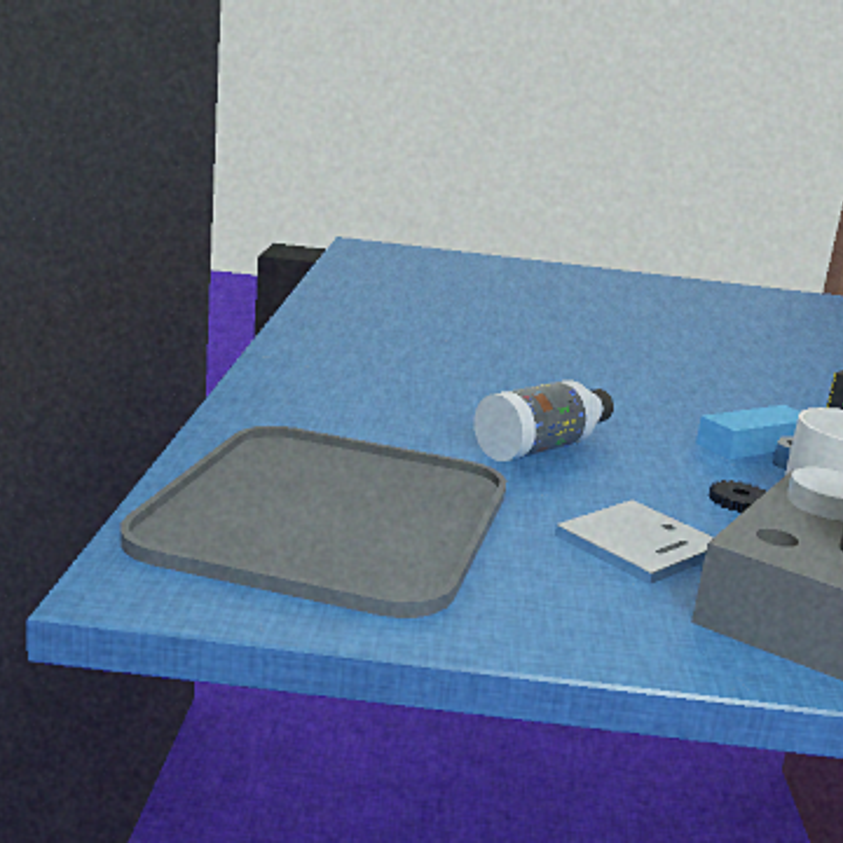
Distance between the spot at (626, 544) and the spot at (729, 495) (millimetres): 151
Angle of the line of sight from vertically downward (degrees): 71
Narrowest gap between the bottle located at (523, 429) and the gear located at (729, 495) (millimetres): 113
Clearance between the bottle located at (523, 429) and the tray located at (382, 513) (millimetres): 35
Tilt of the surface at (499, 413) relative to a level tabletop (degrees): 89
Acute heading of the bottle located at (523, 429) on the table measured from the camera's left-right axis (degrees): 42
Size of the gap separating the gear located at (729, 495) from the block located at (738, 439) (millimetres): 73
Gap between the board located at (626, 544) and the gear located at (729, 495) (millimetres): 73
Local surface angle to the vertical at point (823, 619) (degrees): 0
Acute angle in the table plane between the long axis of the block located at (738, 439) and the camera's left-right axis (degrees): 32
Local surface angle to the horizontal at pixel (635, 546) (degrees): 0
